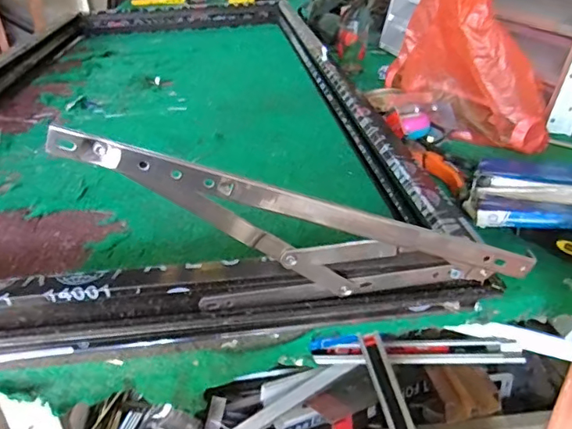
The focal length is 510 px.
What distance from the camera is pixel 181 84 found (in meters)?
1.06

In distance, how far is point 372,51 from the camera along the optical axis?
124.1cm

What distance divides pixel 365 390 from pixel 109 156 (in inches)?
33.42

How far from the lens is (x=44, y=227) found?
0.57 m

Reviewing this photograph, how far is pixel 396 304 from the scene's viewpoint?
389mm

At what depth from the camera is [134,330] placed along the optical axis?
37.7cm

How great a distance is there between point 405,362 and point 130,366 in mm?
706

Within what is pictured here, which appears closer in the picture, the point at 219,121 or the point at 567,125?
the point at 567,125

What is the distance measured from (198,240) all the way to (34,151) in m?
0.38

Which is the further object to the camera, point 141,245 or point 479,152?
point 479,152

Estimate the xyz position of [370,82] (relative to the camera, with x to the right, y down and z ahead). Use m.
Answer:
(0.171, -0.269, 1.036)

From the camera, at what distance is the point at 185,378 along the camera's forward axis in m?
0.46

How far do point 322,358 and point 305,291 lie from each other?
2.433ft

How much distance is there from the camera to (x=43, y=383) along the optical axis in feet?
1.44

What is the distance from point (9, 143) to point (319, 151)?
0.48 meters

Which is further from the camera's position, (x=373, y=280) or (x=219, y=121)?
(x=219, y=121)

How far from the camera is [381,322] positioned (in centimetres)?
43.7

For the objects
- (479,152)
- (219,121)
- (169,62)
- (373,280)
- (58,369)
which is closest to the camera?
(373,280)

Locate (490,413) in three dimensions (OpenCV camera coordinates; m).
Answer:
(0.399, 0.390, 0.995)

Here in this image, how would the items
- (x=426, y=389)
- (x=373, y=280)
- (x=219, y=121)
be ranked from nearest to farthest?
(x=373, y=280) < (x=219, y=121) < (x=426, y=389)

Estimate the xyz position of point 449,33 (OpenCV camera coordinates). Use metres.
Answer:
(0.248, -0.275, 0.773)

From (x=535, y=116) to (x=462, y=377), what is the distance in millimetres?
548

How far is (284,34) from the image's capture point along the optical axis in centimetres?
143.2
